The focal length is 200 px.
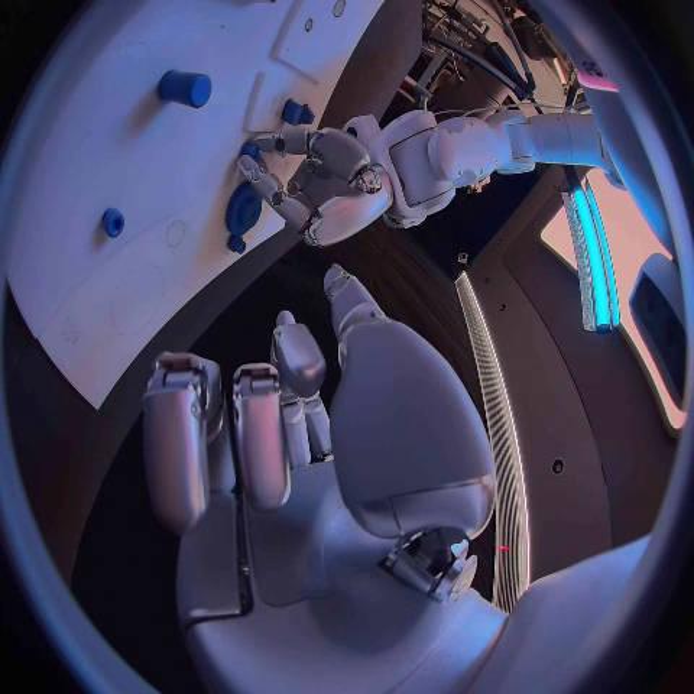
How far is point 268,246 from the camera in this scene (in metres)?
0.374

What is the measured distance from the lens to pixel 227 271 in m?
0.269

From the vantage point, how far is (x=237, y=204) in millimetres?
189

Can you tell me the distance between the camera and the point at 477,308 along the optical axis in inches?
87.92

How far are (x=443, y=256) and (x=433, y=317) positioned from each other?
5.022ft

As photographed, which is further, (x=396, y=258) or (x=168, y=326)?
(x=396, y=258)

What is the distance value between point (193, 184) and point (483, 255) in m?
3.398

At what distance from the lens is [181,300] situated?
0.629 feet

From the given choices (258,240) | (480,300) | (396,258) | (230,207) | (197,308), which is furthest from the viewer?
(480,300)

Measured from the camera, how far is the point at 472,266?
101.39 inches

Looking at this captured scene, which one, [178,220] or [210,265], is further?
[210,265]

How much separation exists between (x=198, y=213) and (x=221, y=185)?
0.034 metres

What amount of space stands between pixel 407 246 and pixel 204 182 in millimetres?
2216

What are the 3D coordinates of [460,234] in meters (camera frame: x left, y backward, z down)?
(-1.758, -2.430, -1.325)

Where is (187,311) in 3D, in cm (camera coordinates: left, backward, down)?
(21.2, -21.6, -3.7)

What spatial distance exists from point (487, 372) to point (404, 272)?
1.304m

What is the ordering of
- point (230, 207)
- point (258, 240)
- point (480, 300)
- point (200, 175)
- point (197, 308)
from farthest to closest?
point (480, 300), point (258, 240), point (197, 308), point (230, 207), point (200, 175)

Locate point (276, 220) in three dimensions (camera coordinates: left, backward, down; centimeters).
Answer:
(12.6, -33.3, -19.2)

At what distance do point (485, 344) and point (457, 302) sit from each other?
2.207 ft

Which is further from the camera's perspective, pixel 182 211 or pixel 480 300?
pixel 480 300

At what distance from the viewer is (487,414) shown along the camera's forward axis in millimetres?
1604

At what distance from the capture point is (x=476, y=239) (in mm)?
2398

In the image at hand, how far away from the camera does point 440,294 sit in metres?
2.058
